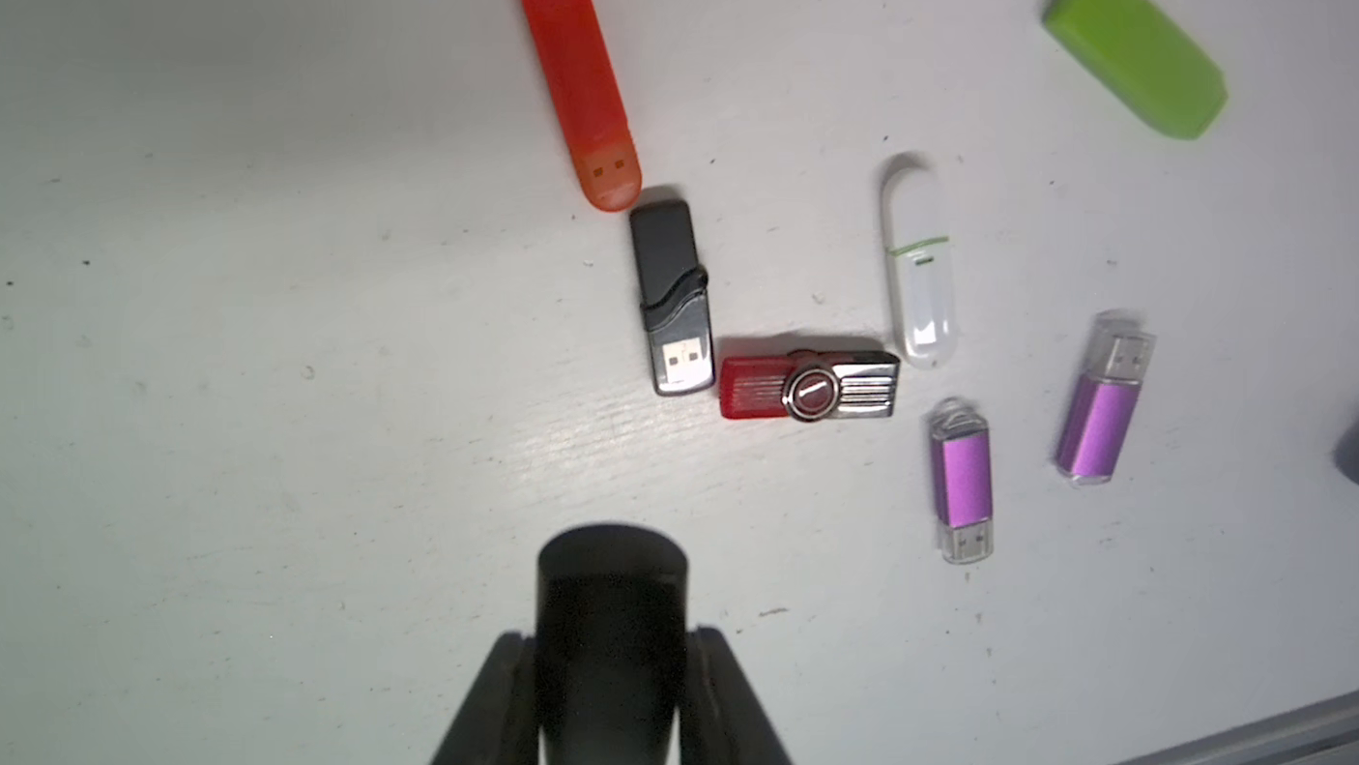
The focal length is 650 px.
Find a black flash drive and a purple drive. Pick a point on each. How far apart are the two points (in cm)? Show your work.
Black flash drive: pixel (672, 280), depth ≈ 18.4 cm
Purple drive: pixel (956, 429), depth ≈ 20.9 cm
Offset in the image plane ≈ 10.4 cm
Depth offset = 20.9 - 18.4 = 2.5 cm
Straight-line distance = sqrt(offset in the image plane^2 + depth offset^2) = sqrt(10.4^2 + 2.5^2) = 10.7 cm
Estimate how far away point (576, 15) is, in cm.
16.3
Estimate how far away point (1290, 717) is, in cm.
26.4
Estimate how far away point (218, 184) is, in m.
0.174
